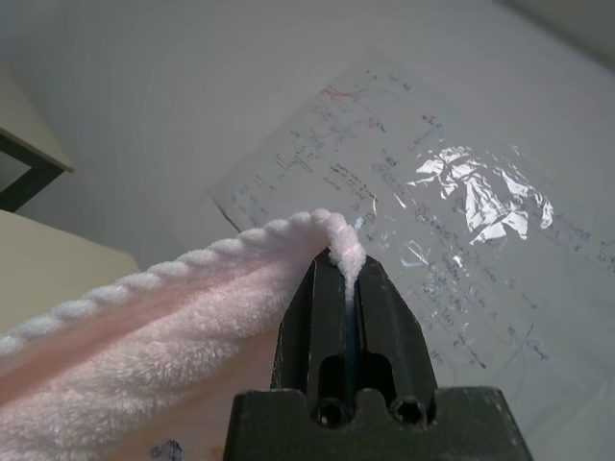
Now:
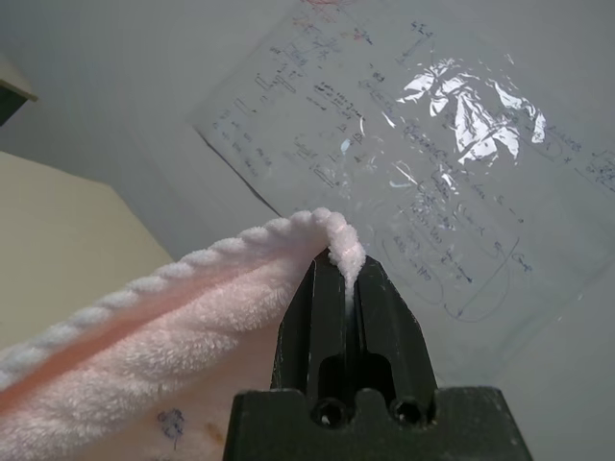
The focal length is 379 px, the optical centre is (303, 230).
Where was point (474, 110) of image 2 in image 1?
[483, 196]
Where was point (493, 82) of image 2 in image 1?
[500, 170]
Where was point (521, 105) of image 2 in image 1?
[528, 192]
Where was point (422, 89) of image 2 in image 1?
[432, 174]
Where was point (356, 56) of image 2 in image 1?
[370, 142]
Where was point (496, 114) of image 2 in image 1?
[504, 200]
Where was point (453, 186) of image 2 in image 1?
[464, 268]
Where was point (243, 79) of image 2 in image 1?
[263, 158]
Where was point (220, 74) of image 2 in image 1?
[242, 152]
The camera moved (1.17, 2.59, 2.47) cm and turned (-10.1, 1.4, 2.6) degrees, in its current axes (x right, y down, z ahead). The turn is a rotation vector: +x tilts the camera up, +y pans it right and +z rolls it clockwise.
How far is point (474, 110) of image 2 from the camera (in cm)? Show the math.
Same point in image 1: (483, 196)
Lens distortion: small
Without the rotation = (483, 196) rotated by (10.1, -1.4, -2.6) degrees = (474, 119)
Shift in y = 119 - 110 = 9 px, too small to triangulate
Depth ≈ 126.0 cm
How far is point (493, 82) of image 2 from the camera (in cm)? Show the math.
Same point in image 1: (500, 170)
Lens distortion: small
Without the rotation = (500, 170) rotated by (10.1, -1.4, -2.6) degrees = (493, 91)
Shift in y = 91 - 82 = 9 px, too small to triangulate
Depth ≈ 125.8 cm
